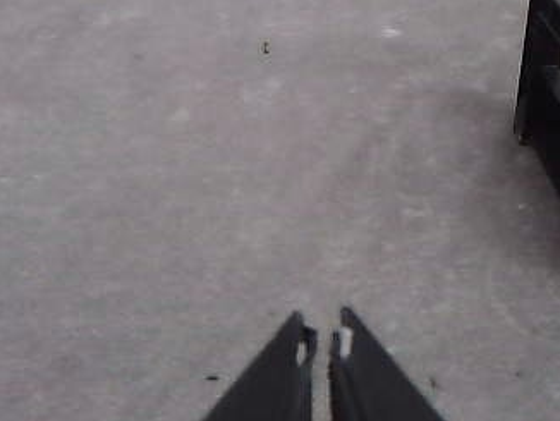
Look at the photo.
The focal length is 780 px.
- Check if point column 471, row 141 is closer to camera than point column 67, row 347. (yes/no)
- no
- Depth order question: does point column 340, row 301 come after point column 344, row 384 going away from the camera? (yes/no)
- yes
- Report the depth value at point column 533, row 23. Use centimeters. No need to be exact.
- 33 cm
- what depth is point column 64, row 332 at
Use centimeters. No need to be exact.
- 29 cm
